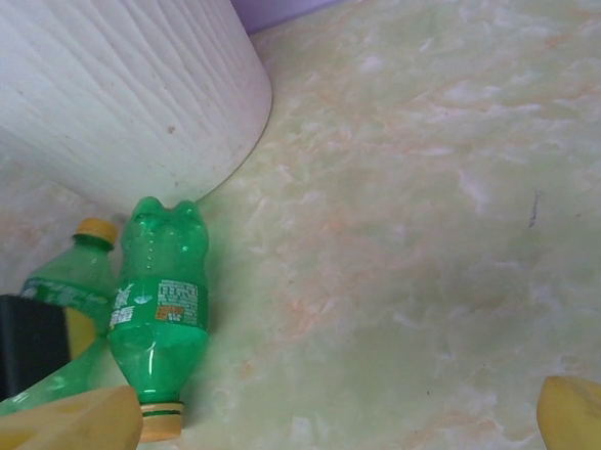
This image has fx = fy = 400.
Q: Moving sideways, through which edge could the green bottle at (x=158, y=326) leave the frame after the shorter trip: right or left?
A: left
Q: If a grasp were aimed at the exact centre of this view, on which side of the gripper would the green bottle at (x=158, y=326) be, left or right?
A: left
